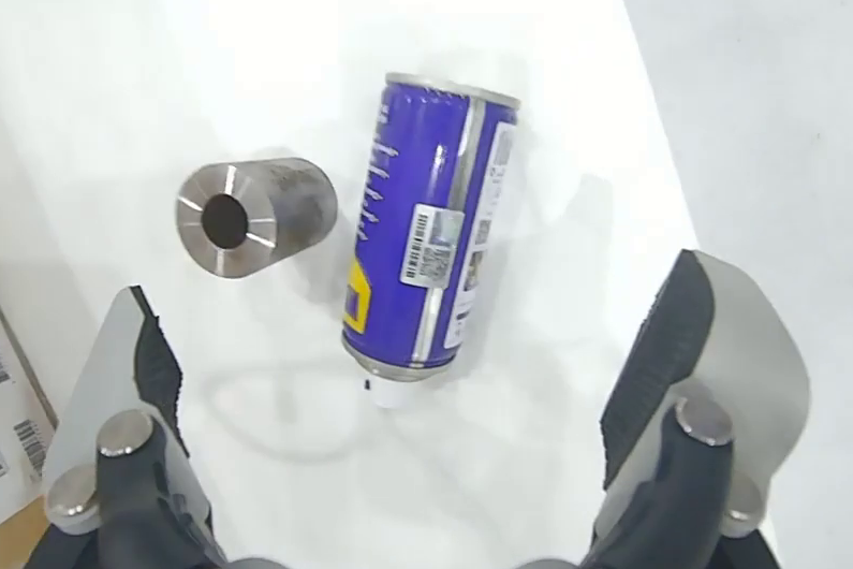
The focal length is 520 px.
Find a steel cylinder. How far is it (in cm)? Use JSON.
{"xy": [256, 204], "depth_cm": 16.4}
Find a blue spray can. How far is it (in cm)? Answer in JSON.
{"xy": [426, 228], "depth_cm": 15.9}
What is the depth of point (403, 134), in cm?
15.5
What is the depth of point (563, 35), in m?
0.180
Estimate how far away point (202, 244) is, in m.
0.172
